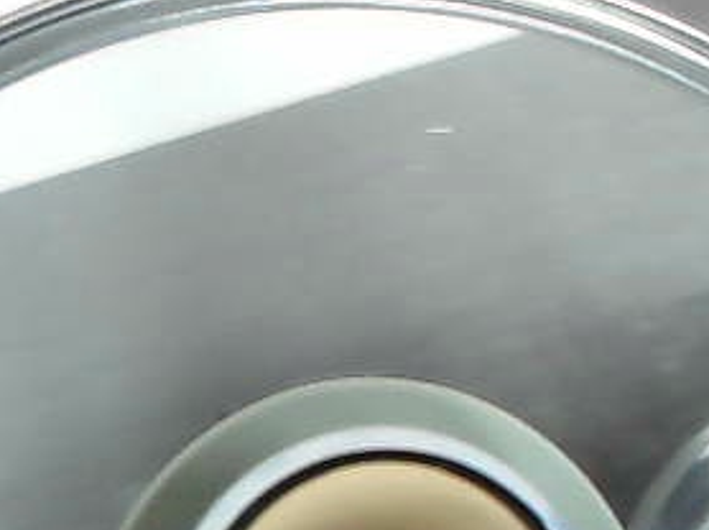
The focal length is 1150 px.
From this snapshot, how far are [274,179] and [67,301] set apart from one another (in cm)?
12.9

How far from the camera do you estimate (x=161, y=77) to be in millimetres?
630

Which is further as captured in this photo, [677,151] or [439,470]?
[677,151]

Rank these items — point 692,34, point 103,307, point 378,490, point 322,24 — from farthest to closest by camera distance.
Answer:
point 322,24 → point 103,307 → point 692,34 → point 378,490

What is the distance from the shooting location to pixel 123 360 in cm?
58.1

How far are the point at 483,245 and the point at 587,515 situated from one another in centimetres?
48.3

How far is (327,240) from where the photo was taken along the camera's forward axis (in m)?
0.615

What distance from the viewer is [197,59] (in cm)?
63.2

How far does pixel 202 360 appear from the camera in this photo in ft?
1.896

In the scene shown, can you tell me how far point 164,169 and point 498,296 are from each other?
0.661ft

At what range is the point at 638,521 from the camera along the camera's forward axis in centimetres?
45.2

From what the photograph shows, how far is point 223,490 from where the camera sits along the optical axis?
4.96 inches

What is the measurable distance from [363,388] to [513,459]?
0.019 m

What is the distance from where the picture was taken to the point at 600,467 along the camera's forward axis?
0.519 meters

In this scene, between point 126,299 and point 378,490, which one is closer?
point 378,490

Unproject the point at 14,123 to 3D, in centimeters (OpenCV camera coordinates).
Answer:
(-17.6, -7.2, 61.7)

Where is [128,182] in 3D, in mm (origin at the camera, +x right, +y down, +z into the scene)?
(-124, -45, 648)
